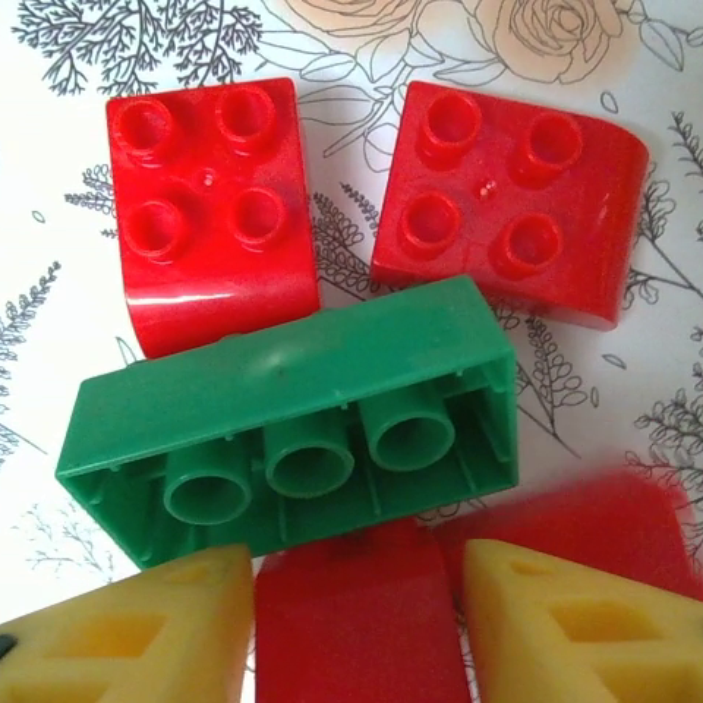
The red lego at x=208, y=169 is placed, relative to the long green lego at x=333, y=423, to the left in this shot.
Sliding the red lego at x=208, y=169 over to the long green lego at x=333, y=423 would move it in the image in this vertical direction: down.
